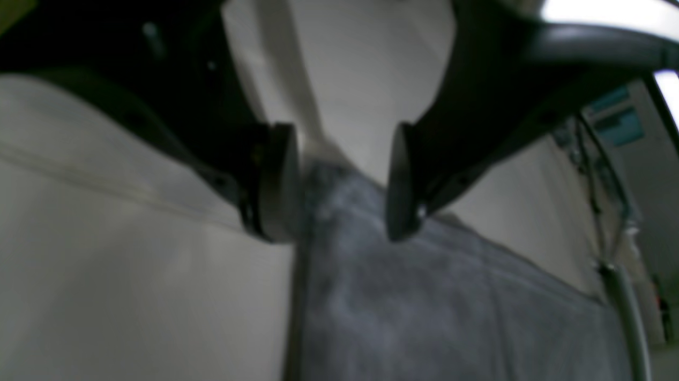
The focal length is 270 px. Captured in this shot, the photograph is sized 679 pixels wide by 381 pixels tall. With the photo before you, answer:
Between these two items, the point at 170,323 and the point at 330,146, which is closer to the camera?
the point at 170,323

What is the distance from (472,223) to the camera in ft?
0.792

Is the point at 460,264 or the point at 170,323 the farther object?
the point at 460,264

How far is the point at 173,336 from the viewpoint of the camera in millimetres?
85

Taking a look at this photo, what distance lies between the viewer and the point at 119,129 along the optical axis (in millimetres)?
95

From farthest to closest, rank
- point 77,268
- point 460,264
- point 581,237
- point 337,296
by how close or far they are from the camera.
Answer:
point 581,237, point 460,264, point 337,296, point 77,268

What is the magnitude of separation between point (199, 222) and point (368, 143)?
0.389 feet

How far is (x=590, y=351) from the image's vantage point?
0.310 metres

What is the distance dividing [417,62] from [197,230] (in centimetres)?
27.3

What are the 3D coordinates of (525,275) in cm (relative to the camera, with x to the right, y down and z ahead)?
(17.2, 8.0, 26.6)

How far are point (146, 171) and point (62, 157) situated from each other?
0.021 metres

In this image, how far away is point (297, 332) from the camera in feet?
0.357

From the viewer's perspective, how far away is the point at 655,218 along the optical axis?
2084 mm

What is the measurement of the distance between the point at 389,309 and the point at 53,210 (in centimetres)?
13.5

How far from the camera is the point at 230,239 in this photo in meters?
0.105

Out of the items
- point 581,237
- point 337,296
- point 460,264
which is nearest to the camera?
point 337,296

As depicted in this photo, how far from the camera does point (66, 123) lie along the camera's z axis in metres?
0.086

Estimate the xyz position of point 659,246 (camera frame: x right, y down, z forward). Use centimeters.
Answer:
(238.3, 42.0, 204.5)

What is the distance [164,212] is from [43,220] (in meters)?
0.029

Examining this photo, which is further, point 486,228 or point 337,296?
point 486,228

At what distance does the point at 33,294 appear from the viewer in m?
0.068

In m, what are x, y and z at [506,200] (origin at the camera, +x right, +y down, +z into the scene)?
(0.186, 0.012, 0.315)

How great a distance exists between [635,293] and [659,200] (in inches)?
95.30
